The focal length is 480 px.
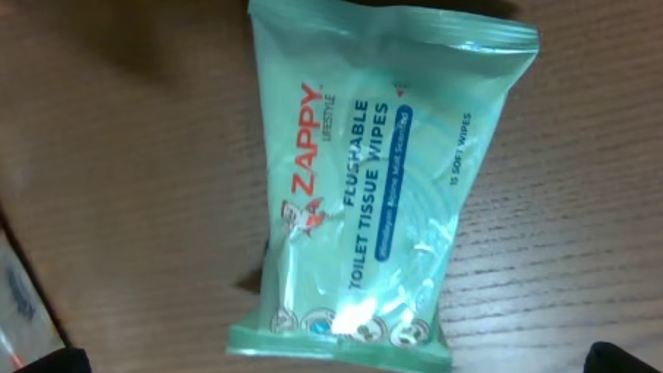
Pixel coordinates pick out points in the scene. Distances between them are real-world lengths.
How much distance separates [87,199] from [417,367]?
14.3 centimetres

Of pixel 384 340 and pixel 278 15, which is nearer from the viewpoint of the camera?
pixel 278 15

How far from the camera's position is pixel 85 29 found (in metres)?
0.160

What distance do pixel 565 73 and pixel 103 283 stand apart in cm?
19.3

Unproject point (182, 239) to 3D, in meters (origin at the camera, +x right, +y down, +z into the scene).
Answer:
(-0.059, 0.021, 0.186)

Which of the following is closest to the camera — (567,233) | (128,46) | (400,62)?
(400,62)

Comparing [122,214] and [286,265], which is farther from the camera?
[122,214]

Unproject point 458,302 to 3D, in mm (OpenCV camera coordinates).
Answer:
(52, 47, 194)

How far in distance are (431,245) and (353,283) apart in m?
0.028

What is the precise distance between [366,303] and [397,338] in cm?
1.8

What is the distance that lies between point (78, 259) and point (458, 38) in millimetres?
167

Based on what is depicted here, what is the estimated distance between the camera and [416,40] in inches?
5.70

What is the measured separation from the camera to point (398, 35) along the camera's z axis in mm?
145

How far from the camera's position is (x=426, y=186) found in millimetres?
147

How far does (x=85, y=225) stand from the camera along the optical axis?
185mm

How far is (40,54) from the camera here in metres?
0.163

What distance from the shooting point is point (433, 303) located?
0.160 metres

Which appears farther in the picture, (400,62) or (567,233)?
(567,233)

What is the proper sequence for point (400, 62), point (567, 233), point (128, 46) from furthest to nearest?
point (567, 233) → point (128, 46) → point (400, 62)

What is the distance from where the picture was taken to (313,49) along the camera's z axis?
0.142 m

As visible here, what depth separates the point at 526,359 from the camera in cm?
20.3

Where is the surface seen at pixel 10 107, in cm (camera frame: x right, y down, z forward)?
(-11.7, -2.9, 16.9)

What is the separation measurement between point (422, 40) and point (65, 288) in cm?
17.3
